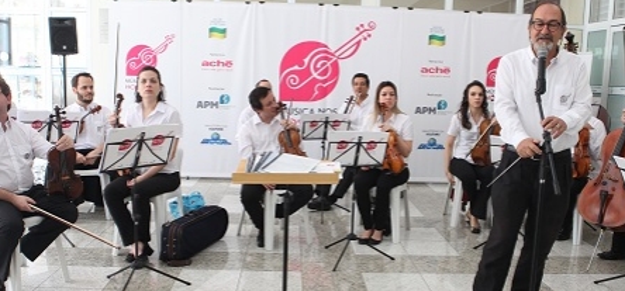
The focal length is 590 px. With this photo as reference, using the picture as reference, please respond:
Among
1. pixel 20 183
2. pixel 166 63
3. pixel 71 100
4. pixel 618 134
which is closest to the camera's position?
pixel 20 183

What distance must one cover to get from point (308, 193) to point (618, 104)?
4915mm

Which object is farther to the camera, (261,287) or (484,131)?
(484,131)

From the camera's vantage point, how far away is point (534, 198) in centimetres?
281

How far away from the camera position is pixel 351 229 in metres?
4.63

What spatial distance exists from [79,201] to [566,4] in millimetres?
7065

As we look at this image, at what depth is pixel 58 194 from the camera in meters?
3.71

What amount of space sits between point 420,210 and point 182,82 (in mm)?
3289

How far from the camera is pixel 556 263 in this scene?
425 centimetres

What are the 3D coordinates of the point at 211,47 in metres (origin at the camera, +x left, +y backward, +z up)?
(1.23, -7.22, 1.20)

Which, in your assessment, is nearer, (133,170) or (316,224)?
(133,170)

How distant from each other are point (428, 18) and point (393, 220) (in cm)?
353

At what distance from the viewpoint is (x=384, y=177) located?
4.67 metres

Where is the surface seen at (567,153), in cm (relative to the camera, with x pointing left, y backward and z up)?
(-123, -281, -4)

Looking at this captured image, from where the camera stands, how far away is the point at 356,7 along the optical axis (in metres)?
7.29

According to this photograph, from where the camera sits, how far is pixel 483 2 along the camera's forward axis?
8.22m

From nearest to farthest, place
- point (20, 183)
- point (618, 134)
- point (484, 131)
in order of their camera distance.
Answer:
point (20, 183)
point (618, 134)
point (484, 131)

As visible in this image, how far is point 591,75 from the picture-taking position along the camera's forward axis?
806 cm

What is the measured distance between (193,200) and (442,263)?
2.12 meters

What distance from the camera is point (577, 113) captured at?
2.67 m

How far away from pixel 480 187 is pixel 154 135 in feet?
9.42

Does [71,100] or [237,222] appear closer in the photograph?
[237,222]

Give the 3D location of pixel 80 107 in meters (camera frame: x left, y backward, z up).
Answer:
(2.07, -5.30, 0.34)
